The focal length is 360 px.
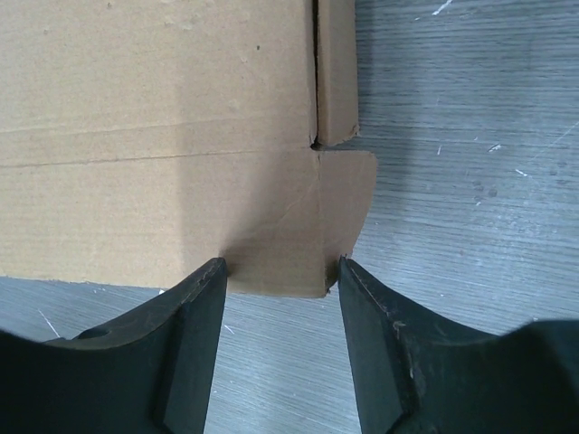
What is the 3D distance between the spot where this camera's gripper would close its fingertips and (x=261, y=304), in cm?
11.7

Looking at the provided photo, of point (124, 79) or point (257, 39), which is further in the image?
point (124, 79)

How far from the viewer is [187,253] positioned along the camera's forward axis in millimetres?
156

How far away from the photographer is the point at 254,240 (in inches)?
5.73

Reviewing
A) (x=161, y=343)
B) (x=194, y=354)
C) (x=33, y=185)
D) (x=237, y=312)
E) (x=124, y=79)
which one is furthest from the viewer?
(x=237, y=312)

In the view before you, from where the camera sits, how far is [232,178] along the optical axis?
0.486ft

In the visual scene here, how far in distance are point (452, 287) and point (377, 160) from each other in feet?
0.28

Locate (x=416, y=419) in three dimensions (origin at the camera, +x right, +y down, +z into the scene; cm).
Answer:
(2.6, 3.9, 6.8)

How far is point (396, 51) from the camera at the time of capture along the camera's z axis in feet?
0.59

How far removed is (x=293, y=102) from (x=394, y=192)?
0.09 metres

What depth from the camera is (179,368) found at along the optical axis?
8.6cm

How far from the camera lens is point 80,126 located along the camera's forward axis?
17.2cm

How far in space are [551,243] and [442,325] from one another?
14.3 centimetres

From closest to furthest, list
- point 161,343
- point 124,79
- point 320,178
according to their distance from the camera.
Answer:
point 161,343
point 320,178
point 124,79

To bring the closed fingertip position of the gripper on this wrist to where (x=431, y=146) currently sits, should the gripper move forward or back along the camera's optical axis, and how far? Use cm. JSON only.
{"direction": "forward", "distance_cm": 3.6}

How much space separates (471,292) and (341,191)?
10.5 centimetres

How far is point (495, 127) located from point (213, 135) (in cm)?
13.5

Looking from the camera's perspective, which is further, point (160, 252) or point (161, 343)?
point (160, 252)

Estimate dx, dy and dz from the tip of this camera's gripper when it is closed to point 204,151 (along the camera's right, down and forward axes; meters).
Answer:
(-0.032, -0.048, 0.002)

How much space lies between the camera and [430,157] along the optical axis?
0.19 metres

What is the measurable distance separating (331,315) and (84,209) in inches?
6.31

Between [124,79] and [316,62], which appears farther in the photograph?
[124,79]

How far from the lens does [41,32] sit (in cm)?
17.4

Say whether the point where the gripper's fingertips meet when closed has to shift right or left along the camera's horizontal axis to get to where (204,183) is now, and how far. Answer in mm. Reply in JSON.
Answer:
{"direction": "left", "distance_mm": 32}

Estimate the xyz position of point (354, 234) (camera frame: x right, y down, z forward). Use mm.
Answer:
(34, 7, 173)

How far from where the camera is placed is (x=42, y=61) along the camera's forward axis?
0.18 meters

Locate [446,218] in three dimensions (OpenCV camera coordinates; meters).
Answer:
(0.088, -0.002, 0.193)
